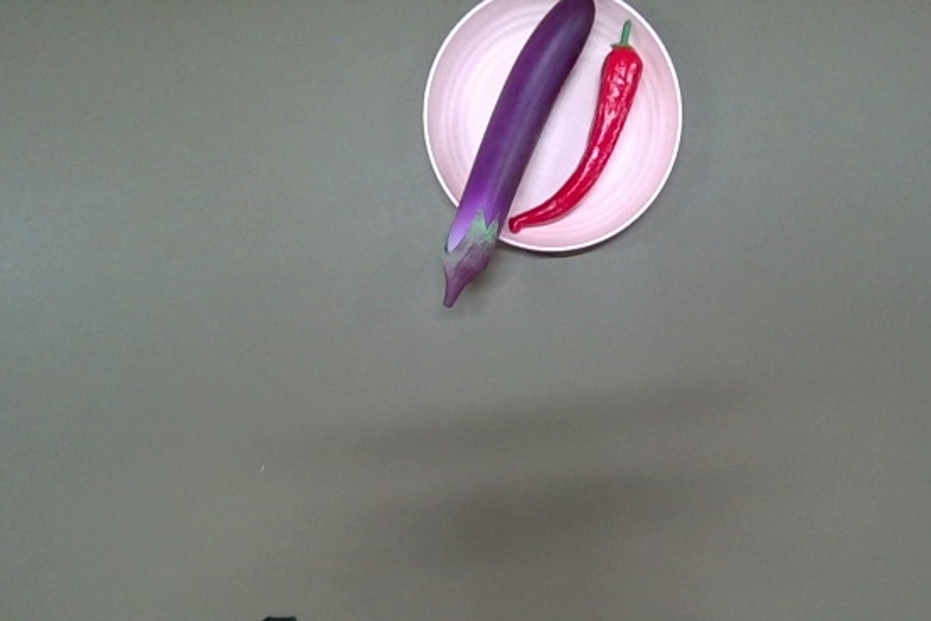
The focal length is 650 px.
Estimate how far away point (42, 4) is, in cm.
50.3
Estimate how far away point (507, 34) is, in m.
0.50
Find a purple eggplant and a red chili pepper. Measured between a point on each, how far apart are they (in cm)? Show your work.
Purple eggplant: pixel (547, 59), depth: about 47.4 cm
Red chili pepper: pixel (622, 69), depth: about 48.8 cm
Difference across the image: about 5.6 cm
Depth difference = 48.8 - 47.4 = 1.4 cm
Straight-line distance = sqrt(difference across the image^2 + depth difference^2) = sqrt(5.6^2 + 1.4^2) = 5.8 cm
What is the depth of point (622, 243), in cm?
53.6
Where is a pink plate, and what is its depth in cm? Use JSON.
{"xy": [480, 51], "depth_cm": 50.1}
